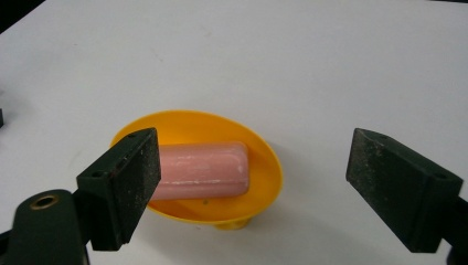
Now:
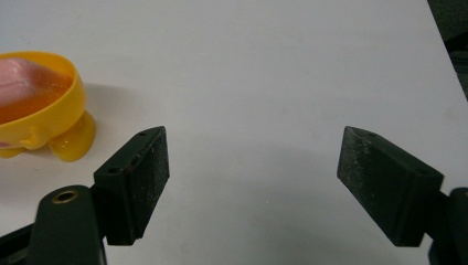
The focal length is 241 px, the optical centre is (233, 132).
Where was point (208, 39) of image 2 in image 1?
[367, 100]
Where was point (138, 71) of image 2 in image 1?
[289, 127]
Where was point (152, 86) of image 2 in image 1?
[310, 153]
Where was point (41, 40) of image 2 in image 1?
[174, 59]
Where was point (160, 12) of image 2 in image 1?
[302, 49]
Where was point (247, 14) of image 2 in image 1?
[413, 75]
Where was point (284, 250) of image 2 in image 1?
out of view
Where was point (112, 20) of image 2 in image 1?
[247, 48]
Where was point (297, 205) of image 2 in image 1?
out of view
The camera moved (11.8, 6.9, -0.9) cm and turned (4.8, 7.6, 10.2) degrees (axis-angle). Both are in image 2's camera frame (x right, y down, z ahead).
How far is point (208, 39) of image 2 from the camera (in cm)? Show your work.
In image 1: (367, 100)
Lens distortion: small
Corrected for the turn = (367, 100) rotated by (-4.8, -7.6, -10.2) degrees = (321, 103)
Parallax in x = 321 - 208 = 113 px
Pixels from centre = 321 - 233 = 88 px
Depth = (focal length × move right - pixels from centre × move ahead) / parallax = (241 × 11.8 - 88 × (-0.9)) / 113 = (2843.8 - (-79.2)) / 113 = 2923 / 113 = 25.9 cm
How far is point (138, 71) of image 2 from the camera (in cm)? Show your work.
In image 1: (289, 127)
Lens distortion: small
Corrected for the turn = (289, 127) rotated by (-4.8, -7.6, -10.2) degrees = (256, 140)
Parallax in x = 256 - 138 = 118 px
Pixels from centre = 256 - 233 = 23 px
Depth = (focal length × move right - pixels from centre × move ahead) / parallax = (241 × 11.8 - 23 × (-0.9)) / 118 = (2843.8 - (-20.7)) / 118 = 2864.5 / 118 = 24.3 cm
